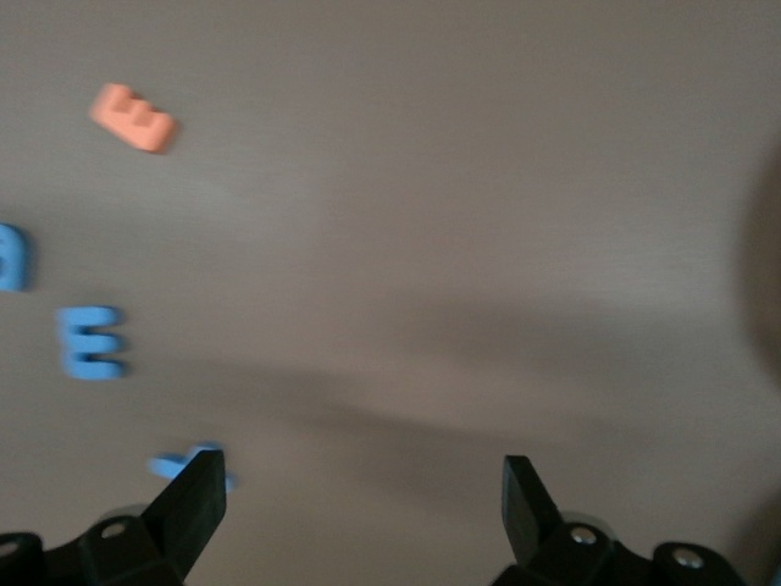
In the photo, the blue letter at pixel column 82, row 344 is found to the left of the gripper.
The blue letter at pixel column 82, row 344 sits 0.234 m from the camera.
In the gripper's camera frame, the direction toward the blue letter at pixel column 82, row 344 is up.
